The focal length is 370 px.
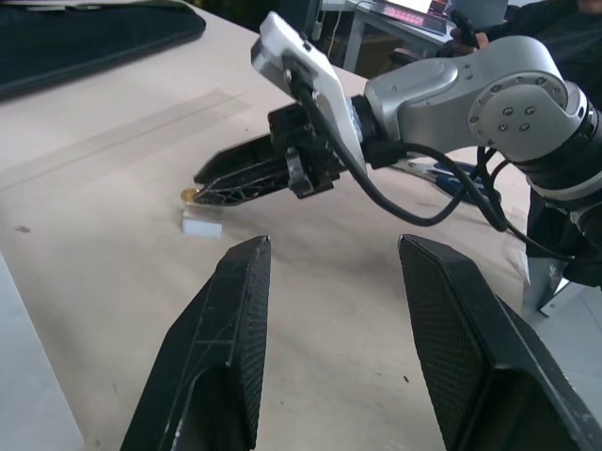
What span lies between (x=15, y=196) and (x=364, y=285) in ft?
0.851

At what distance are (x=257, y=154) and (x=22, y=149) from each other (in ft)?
0.684

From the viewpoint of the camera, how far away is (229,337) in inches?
2.46

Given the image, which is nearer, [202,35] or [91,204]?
[91,204]

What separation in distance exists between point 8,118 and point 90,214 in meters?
0.150

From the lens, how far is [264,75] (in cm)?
19.5

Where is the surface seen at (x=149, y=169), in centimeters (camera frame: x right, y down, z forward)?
(-13.1, -5.0, 31.9)

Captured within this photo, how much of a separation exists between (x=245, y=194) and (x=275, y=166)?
0.035m

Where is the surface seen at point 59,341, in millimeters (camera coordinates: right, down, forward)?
(-131, 62, 198)

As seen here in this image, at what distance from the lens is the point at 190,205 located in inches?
11.19

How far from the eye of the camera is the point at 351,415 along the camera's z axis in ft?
0.657

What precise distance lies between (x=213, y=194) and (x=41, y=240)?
115mm

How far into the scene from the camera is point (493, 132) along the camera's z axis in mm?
225

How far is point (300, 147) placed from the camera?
0.227 meters

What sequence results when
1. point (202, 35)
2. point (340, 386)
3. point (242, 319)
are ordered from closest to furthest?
point (242, 319)
point (340, 386)
point (202, 35)

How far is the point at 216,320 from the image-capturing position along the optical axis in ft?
0.215

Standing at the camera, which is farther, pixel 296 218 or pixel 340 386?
pixel 296 218

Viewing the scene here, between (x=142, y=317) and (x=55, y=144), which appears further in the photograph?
(x=55, y=144)

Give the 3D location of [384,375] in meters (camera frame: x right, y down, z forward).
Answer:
(0.049, 0.089, 0.222)

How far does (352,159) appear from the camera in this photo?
8.24 inches

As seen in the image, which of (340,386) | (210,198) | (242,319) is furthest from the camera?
(210,198)

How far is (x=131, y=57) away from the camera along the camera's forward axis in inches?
18.56

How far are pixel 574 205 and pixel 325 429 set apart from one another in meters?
0.227
